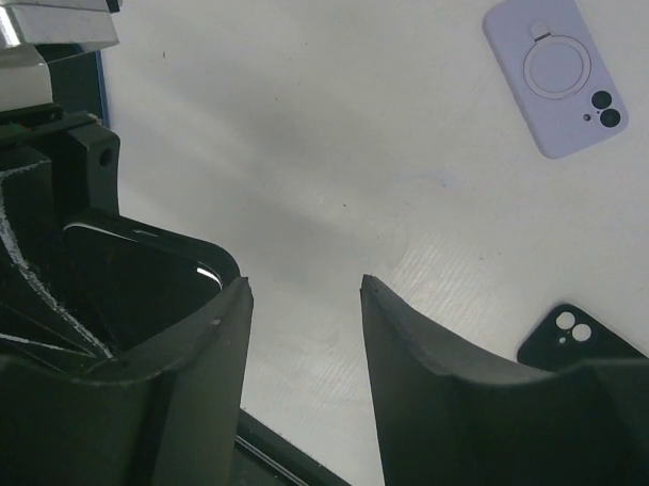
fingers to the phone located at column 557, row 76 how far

Around 35.3 centimeters to the phone located at column 557, row 76.

